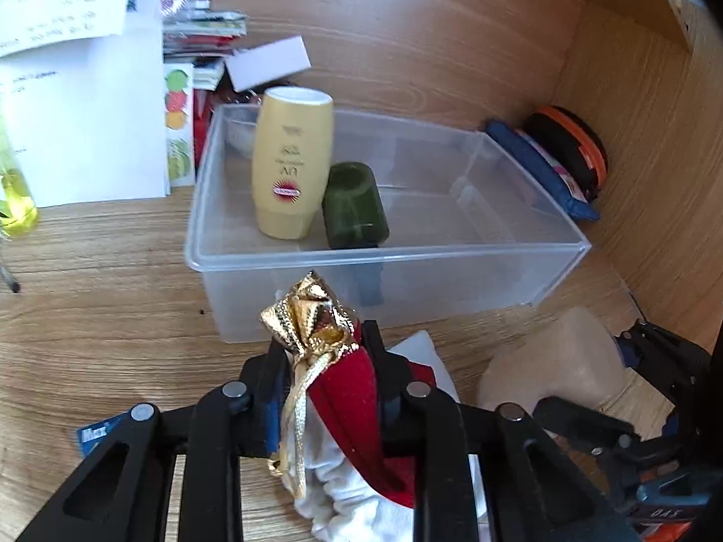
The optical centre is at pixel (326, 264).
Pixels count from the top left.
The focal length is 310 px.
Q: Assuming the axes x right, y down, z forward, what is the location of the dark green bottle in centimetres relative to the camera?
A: [1.7, -3.0, 20.5]
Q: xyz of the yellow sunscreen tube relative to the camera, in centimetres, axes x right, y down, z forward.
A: [-2.3, -4.7, 17.9]
